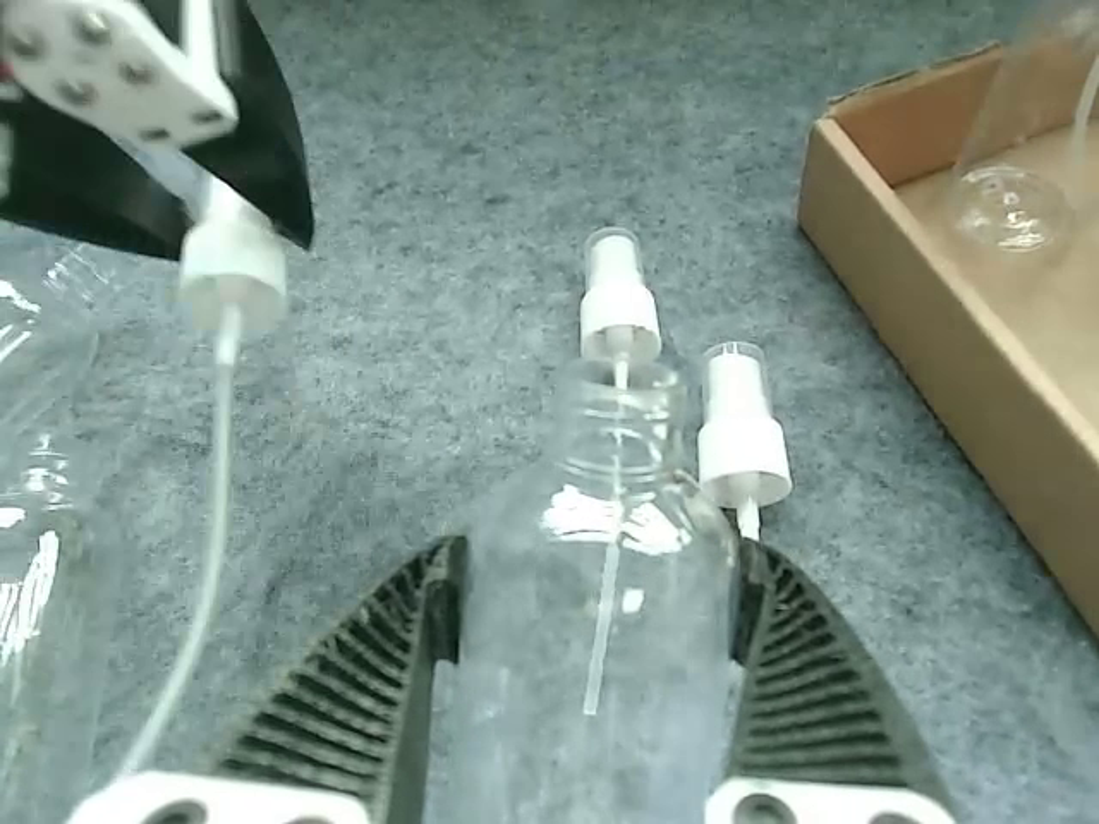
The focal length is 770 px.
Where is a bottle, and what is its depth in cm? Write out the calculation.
Pixel: (593, 677)
Endpoints: (468, 587), (729, 603)
Span in pixels = √((729 - 468)² + (603 - 587)²) = 261 px
Actual span ≈ 3.8 cm
Depth = focal length · actual span / span in pixels = 770 · 3.8 / 261 = 11.2 cm
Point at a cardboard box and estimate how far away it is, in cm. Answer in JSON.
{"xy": [993, 339], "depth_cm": 17.5}
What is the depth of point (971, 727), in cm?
17.5
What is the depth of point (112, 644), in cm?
20.3
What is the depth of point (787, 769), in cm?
8.2
